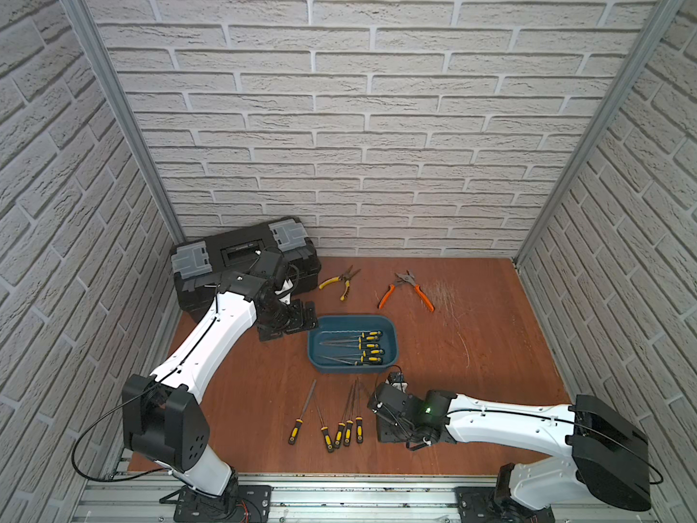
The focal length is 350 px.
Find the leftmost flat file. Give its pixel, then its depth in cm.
(293, 435), 83.8 cm
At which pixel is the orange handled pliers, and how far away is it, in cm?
(401, 279), 116.3 cm
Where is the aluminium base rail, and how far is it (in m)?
(340, 516), 0.750 m
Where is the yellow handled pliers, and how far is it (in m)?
(347, 275), 1.173 m
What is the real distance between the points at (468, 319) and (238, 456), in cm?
75.3
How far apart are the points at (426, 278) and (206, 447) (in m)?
0.877
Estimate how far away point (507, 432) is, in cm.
50.3
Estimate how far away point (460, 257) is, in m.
1.264
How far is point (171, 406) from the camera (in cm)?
42.5
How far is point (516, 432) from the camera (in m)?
0.493
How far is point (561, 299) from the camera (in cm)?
105.4
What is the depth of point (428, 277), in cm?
117.7
